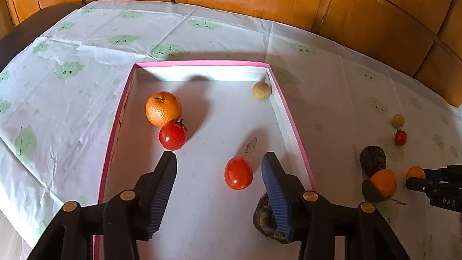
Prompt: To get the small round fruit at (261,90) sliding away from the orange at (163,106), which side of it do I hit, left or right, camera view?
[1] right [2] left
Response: [2]

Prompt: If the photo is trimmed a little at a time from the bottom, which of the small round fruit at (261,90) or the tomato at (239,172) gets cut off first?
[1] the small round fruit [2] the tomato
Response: [2]

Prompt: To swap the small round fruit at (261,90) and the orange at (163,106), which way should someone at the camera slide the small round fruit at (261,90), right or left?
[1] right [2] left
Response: [2]

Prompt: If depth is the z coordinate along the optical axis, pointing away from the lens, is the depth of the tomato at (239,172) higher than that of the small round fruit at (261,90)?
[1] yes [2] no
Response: [2]

